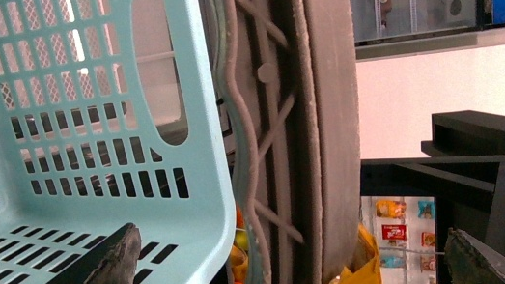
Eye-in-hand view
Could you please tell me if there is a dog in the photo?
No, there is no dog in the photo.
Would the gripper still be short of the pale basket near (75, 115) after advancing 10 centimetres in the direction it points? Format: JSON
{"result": true}
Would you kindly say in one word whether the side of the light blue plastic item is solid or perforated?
Perforated
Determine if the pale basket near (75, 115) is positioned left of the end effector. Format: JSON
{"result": true}
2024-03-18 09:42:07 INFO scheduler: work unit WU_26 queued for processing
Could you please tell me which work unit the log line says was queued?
Work unit WU_26
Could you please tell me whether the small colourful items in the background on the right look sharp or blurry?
They look somewhat blurry and lacking in fine detail.
